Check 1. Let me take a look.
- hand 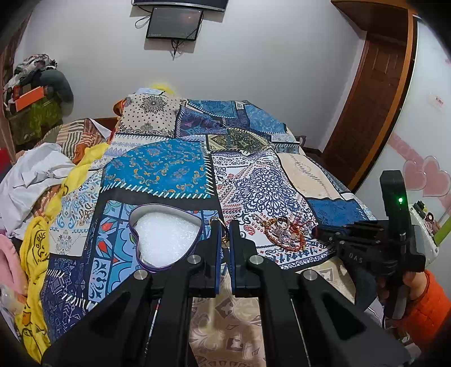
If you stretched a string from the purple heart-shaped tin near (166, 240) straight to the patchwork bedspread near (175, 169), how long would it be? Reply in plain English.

Somewhere around 17.3 cm.

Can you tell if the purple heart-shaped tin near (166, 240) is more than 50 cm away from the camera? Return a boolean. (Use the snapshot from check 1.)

false

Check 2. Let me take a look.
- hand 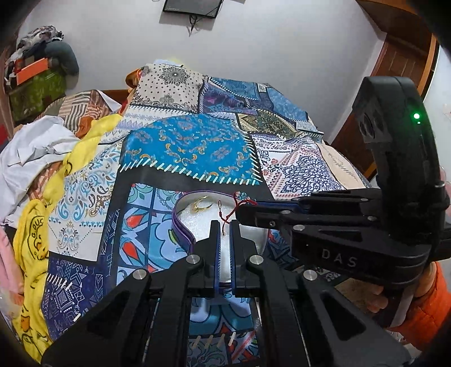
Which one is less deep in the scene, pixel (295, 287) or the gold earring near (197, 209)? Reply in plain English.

Pixel (295, 287) is the nearer one.

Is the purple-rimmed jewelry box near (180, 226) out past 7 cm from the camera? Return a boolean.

true

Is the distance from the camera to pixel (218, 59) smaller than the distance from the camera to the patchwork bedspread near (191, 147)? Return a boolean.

false

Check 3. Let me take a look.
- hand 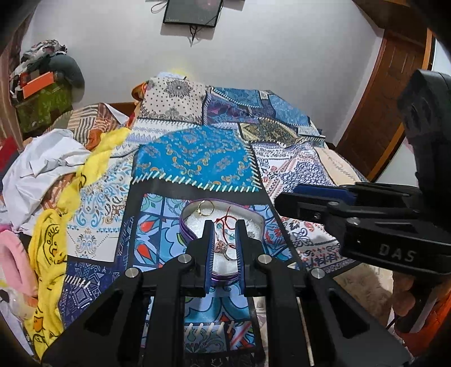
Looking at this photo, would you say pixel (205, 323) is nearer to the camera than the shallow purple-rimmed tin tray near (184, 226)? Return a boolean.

true

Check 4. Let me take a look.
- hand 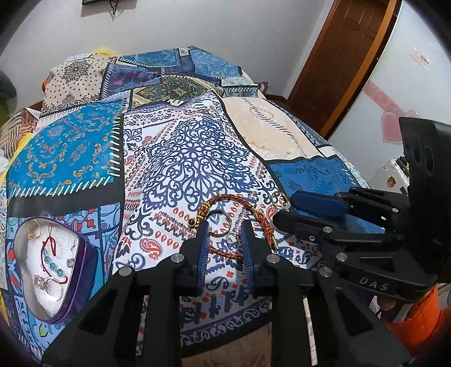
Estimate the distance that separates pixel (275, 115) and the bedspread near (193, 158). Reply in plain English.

The distance is about 24.5 cm.

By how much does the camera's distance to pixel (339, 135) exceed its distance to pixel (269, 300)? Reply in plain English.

93.8 cm behind.

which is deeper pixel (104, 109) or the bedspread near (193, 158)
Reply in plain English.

My answer is pixel (104, 109).

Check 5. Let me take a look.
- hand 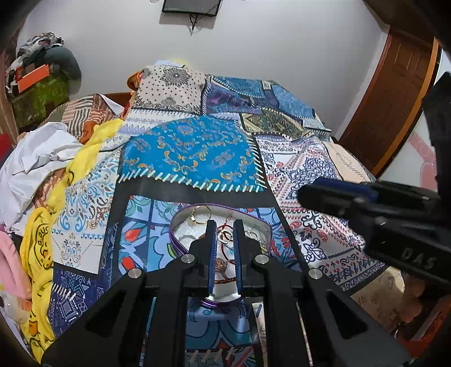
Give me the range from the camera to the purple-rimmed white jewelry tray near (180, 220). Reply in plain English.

Approximately 16.2 cm.

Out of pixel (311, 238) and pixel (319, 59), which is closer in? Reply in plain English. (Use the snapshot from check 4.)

Closer: pixel (311, 238)

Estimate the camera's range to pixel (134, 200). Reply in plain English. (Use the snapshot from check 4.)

Somewhere near 14.2 cm.

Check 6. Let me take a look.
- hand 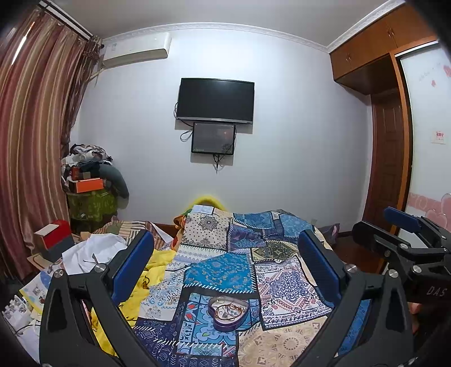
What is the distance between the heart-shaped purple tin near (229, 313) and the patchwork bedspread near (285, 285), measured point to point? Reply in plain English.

Around 17.6 cm, point to point.

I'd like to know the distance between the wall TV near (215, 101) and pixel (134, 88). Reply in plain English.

95.3 cm

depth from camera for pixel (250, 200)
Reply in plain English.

179.0 cm.

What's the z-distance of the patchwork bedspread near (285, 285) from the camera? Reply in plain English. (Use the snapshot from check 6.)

Close to 40.2 cm.

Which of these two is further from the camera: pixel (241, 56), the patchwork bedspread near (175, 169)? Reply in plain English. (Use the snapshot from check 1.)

Pixel (241, 56) is the more distant one.

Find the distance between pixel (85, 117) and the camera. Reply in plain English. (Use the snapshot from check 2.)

Somewhere near 56.9 cm.

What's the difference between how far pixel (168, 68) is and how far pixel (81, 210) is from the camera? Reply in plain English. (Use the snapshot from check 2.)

31.7 cm more distance.

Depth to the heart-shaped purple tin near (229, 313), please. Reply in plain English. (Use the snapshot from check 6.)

Maybe 32.8 cm.

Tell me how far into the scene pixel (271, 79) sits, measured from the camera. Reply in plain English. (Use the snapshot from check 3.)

Around 137.3 cm.

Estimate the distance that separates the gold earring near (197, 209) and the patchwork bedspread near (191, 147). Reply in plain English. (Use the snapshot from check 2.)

13.5 cm or so.

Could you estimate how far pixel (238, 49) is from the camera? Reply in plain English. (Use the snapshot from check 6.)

Around 151.9 cm.

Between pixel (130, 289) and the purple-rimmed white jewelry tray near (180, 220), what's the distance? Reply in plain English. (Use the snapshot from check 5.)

Looks like 10.8 cm.

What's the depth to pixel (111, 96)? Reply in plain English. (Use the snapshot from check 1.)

I'd say 113.5 cm.

